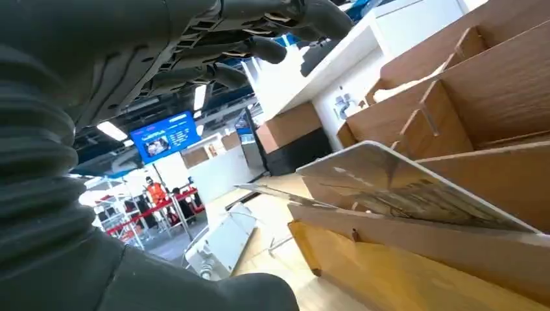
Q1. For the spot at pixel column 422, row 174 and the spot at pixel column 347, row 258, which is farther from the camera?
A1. the spot at pixel column 347, row 258

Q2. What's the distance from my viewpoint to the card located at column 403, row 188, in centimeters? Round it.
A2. 8 centimetres

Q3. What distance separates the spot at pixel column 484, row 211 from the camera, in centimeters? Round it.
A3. 7 centimetres

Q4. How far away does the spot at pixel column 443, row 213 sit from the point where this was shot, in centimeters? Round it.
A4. 9 centimetres

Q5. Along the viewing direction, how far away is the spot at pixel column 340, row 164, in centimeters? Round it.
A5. 8 centimetres

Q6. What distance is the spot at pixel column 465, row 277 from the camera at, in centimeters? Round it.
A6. 9 centimetres

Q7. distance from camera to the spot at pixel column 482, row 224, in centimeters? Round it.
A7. 8 centimetres

